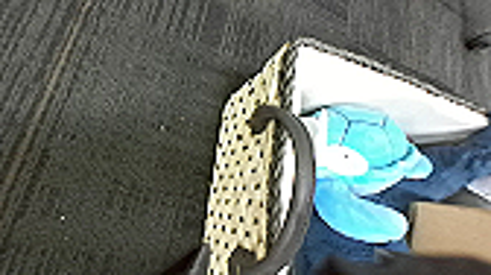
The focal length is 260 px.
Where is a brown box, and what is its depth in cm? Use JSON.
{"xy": [451, 229], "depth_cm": 26.2}
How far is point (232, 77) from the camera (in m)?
0.40
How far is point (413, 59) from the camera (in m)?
0.60
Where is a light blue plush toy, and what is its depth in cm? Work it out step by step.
Position in the image: (366, 156)
Endpoints: (364, 106), (379, 242)
Span in the image = sqrt((379 - 364)**2 + (242 - 106)**2) = 137 px
Physical span ~ 15.4 cm
Distance from the camera = focal length * physical span / span in the image = 260 * 15.4 / 137 = 29.2 cm
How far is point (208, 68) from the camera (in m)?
0.39
